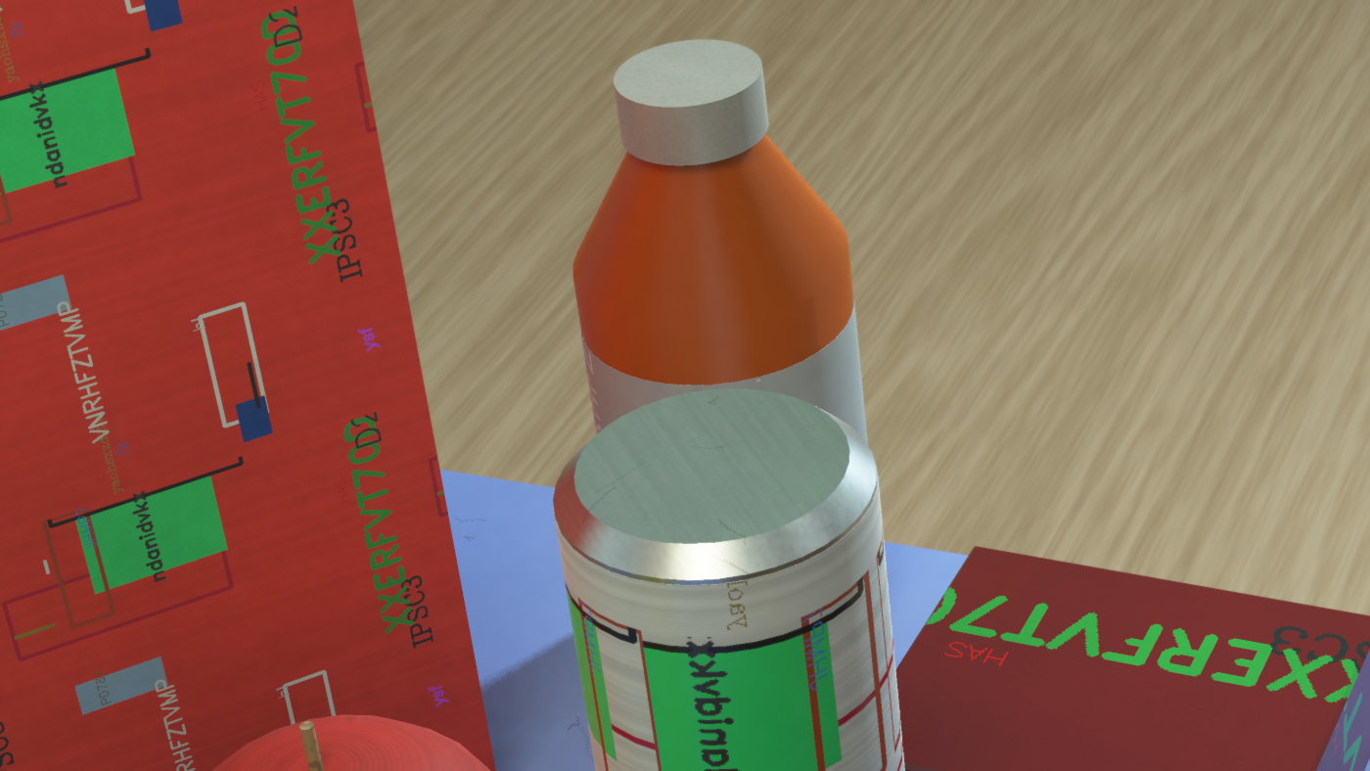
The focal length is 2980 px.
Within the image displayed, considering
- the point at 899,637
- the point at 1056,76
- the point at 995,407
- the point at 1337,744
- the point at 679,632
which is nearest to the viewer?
the point at 679,632

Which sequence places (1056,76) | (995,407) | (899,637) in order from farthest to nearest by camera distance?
(1056,76) > (995,407) > (899,637)

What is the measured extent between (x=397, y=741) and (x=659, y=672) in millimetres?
84

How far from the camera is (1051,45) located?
2327mm

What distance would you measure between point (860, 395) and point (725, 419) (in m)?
0.140

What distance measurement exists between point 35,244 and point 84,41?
3.8cm

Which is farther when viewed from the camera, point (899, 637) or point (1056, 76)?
point (1056, 76)

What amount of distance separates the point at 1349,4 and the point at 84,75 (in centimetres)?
193.8

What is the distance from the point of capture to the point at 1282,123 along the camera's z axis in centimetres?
217.7

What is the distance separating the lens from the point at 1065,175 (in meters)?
2.147

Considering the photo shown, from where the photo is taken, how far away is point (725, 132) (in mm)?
589

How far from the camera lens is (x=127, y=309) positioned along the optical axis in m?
0.534

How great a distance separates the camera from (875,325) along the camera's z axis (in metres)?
2.001

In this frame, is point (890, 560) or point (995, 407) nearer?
point (890, 560)

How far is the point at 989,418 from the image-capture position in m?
1.890

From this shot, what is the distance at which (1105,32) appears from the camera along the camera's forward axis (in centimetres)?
233.6

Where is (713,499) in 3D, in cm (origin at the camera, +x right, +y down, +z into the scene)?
(0.5, 1.8, 47.5)

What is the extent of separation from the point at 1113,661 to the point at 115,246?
0.700 feet

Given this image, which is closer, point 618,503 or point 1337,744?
point 618,503

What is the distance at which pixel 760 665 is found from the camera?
1.551 ft

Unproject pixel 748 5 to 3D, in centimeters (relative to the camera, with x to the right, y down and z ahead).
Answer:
(5.2, -31.2, 245.1)

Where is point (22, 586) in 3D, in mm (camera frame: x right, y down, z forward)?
(-122, 37, 551)

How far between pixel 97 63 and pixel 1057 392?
1437 mm
